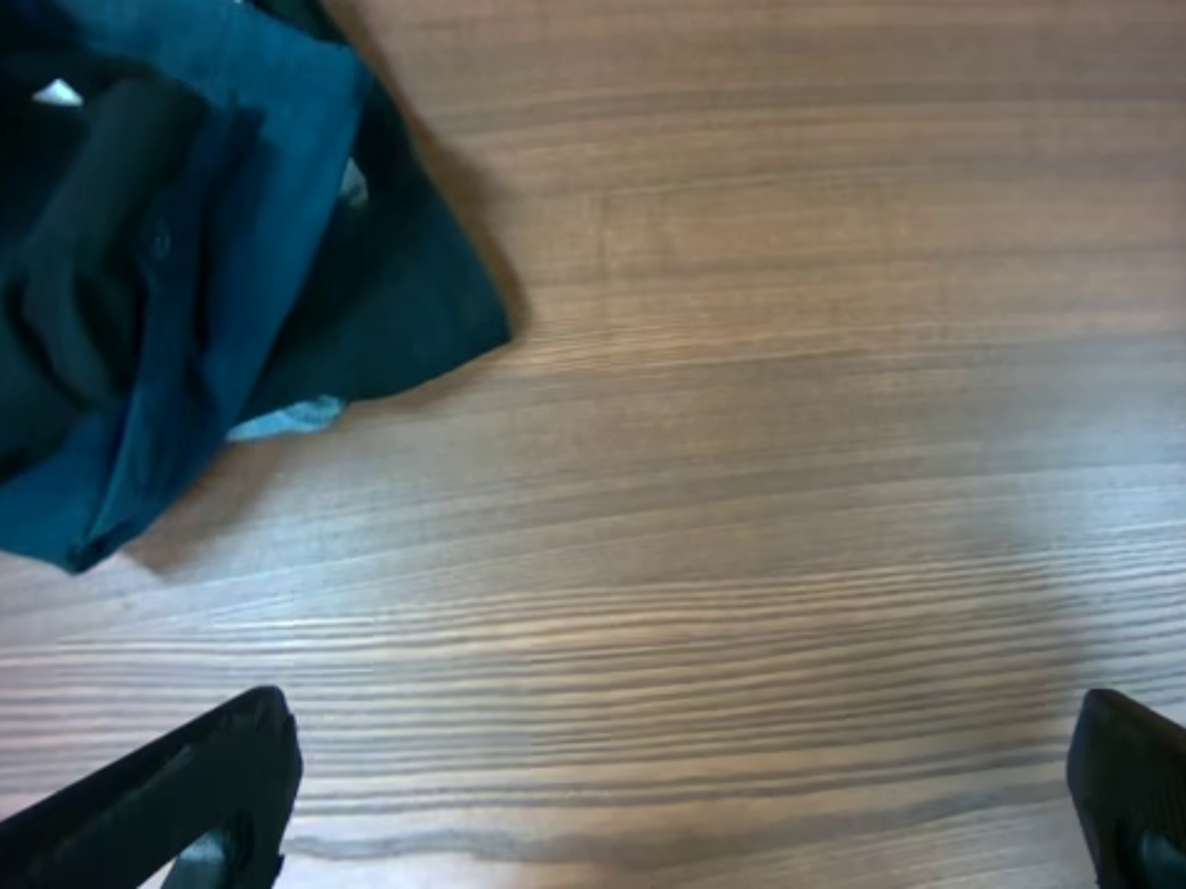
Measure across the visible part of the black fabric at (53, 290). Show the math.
Real span ≈ 15.6 cm
Endpoints: (53, 48), (53, 448)
Span in pixels = 448 − 48 = 400 px
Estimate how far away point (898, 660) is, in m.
0.447
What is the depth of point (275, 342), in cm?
37.1
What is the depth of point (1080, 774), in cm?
9.4
